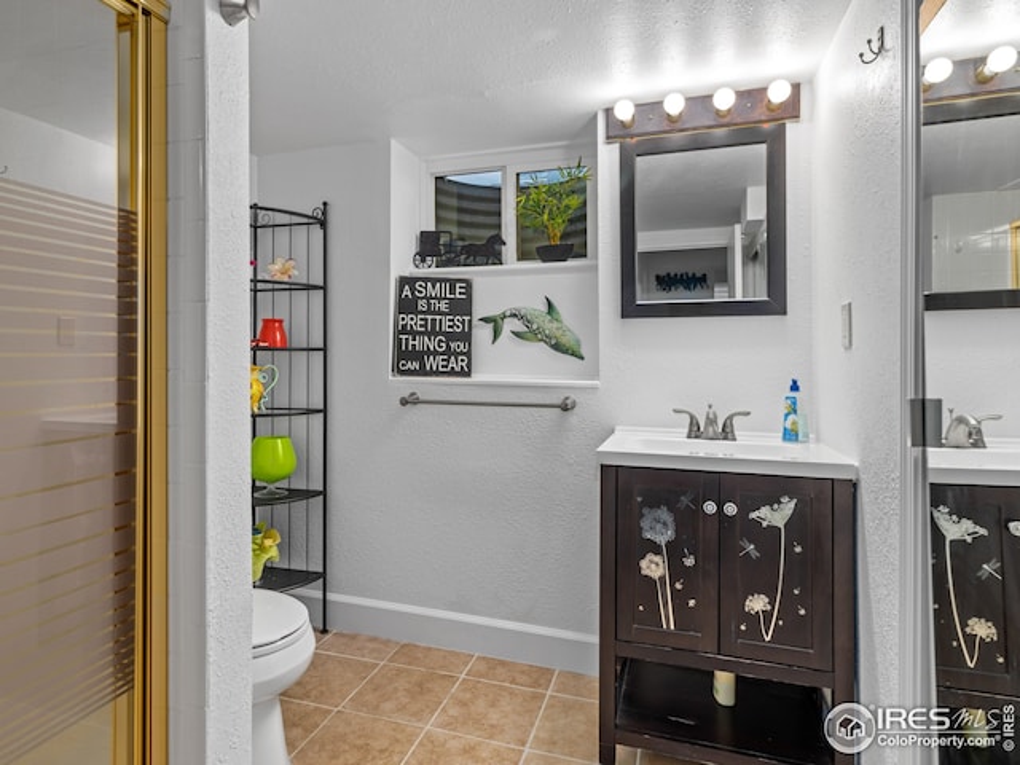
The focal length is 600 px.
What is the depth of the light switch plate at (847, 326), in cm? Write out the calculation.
Edges: (846, 301), (847, 351)
Actual size ≈ 14.3 cm
Apparent size = sqrt((847 - 846)^2 + (351 - 301)^2) = 50 px
Distance = focal length * actual size / apparent size = 600 * 14.3 / 50 = 171.6 cm
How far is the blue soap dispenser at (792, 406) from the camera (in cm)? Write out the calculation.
Edges: (792, 378), (791, 442)
Actual size ≈ 22.6 cm
Apparent size = sqrt((792 - 791)^2 + (442 - 378)^2) = 64 px
Distance = focal length * actual size / apparent size = 600 * 22.6 / 64 = 211.9 cm
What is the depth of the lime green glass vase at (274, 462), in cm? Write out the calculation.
Edges: (274, 435), (274, 497)
Actual size ≈ 26.3 cm
Apparent size = 497 - 435 = 62 px
Distance = focal length * actual size / apparent size = 600 * 26.3 / 62 = 254.5 cm
